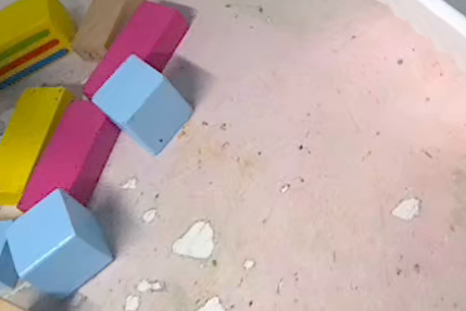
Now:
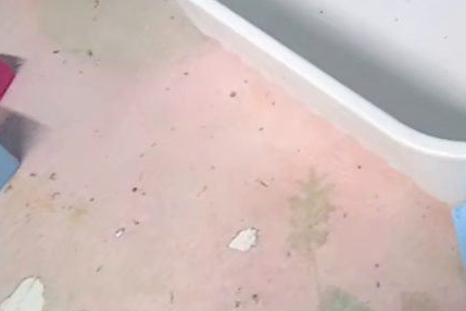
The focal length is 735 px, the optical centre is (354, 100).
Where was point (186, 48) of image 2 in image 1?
[354, 11]
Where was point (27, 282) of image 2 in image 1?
[198, 225]
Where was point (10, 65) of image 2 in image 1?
[185, 16]
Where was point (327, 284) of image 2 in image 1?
out of view
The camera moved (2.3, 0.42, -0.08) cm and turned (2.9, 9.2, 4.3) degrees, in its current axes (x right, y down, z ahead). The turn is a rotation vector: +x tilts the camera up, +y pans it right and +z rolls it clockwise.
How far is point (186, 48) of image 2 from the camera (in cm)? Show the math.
Same point in image 1: (354, 11)
Lens distortion: small, but non-square pixels can throw off triangulation
Depth by eye ~ 38.3 cm
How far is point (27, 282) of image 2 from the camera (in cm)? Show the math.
Same point in image 1: (198, 225)
Lens distortion: small, but non-square pixels can throw off triangulation
Depth by eye ~ 32.9 cm
